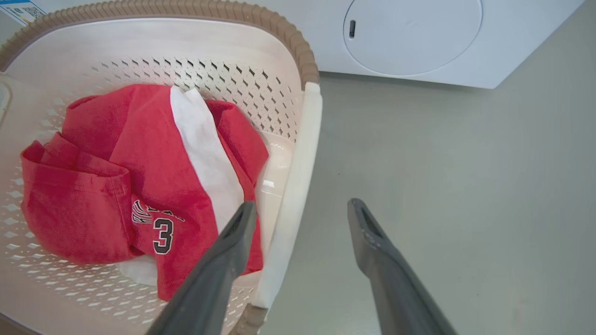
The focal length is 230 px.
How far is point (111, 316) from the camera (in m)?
0.185
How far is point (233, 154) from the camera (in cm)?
20.9
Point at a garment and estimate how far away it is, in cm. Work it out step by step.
Pixel: (121, 175)
Edge pixels: (67, 259), (202, 101)
Size in the image = √((202 − 67)² + (259 − 101)²) = 208 px
Actual size ≈ 18.3 cm
Depth = focal length × actual size / size in the image = 230 × 18.3 / 208 = 20.2 cm
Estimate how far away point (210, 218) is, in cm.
19.8
